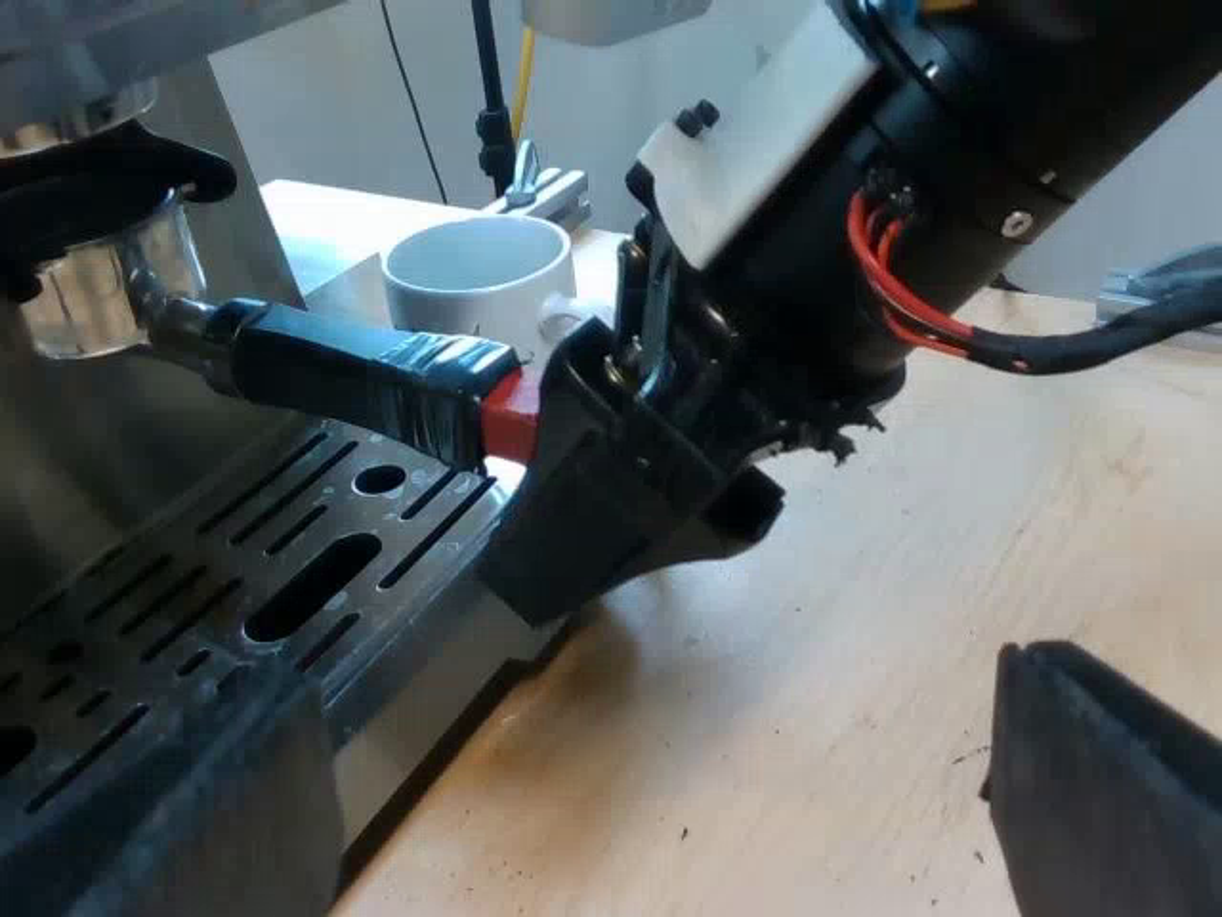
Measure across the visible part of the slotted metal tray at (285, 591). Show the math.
Real span: about 16.5 cm
Opposite edges: (26, 612), (545, 643)
Span in pixels = sqrt((545 - 26)^2 + (643 - 612)^2) = 520 px
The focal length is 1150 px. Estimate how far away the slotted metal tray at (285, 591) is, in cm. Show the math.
Distance from the camera = focal length * real span / span in pixels = 1150 * 16.5 / 520 = 36.5 cm
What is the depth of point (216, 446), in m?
0.428
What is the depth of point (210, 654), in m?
0.350
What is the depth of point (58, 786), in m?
0.312
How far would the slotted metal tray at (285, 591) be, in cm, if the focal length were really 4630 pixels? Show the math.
Distance from the camera = focal length * real span / span in pixels = 4630 * 16.5 / 520 = 146.9 cm
